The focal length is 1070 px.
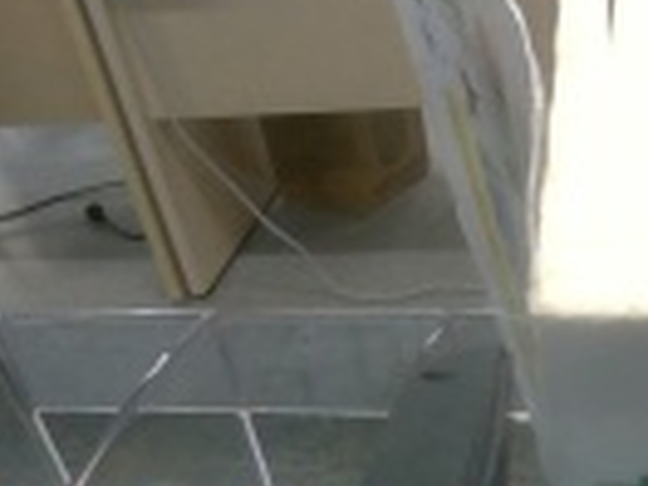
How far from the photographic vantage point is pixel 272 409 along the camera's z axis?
1.182ft

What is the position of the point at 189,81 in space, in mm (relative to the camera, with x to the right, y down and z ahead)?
(-186, -236, 1704)

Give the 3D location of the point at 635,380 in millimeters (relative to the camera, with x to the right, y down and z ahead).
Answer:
(21, 9, 69)

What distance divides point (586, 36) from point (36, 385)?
31.0 cm

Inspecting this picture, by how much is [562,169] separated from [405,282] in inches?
68.41

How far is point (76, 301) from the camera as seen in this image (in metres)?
1.997

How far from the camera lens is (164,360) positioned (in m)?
0.343

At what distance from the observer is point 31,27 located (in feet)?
5.650

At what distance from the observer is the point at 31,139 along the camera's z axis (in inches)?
105.30

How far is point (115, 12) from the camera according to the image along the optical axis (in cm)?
167.1

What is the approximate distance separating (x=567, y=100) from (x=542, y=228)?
0.074 feet

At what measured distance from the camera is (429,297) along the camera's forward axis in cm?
176.4

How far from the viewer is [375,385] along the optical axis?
1.127 feet

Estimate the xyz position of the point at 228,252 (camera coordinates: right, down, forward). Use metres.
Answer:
(-0.157, 0.021, 1.984)

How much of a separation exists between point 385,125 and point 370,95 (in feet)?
1.398

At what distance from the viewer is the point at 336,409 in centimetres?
35.3
